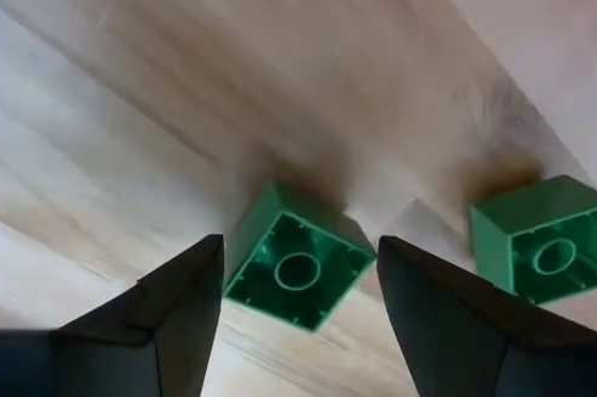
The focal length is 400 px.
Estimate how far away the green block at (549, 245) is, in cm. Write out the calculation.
Actual size ≈ 3.6 cm
Opposite edges: (532, 185), (564, 296)
Apparent size = √((564 − 532)² + (296 − 185)²) = 116 px
Depth = focal length × actual size ÷ apparent size = 400 × 3.6 ÷ 116 = 12.4 cm
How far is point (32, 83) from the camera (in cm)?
10.3
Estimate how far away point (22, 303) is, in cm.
12.9
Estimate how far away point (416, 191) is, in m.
0.131
